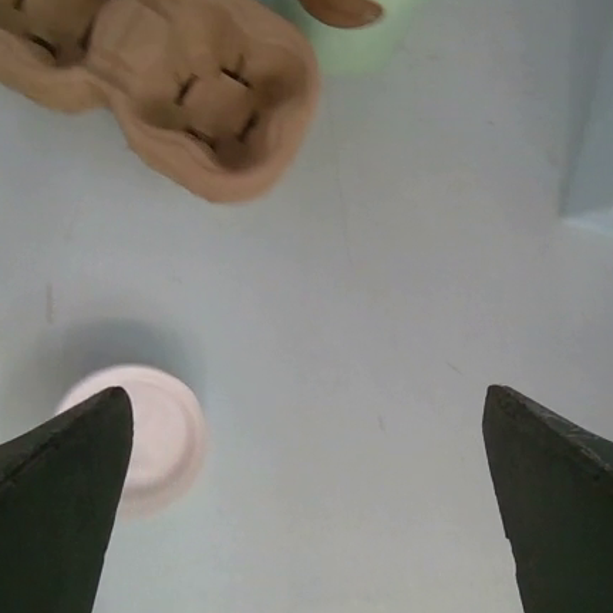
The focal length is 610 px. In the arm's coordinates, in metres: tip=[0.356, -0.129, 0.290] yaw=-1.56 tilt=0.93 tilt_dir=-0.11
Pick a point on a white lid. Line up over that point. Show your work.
White lid: at (169, 418)
Spot straight below the gripper: (244, 369)
Offset right in the image ≈ -0.048 m
Offset up in the image ≈ -0.029 m
Image right, in the arm's axes = (cos(yaw), sin(yaw)) = (cos(-1.56), sin(-1.56)) = (0.011, -1.000)
Image up, in the arm's axes = (-sin(yaw), cos(yaw)) = (1.000, 0.011)
Move = offset right × image right + offset up × image up = -0.048 × (0.011, -1.000) + (-0.029) × (1.000, 0.011) = (-0.030, 0.048) m
Goal = tip + move = (0.356, -0.129) + (-0.030, 0.048) = (0.326, -0.081) m
Length of the move = √((-0.030)² + 0.048²) = 0.057 m
Lined up before the move (within 0.02 m)? 0.057 ≥ 0.02, so no
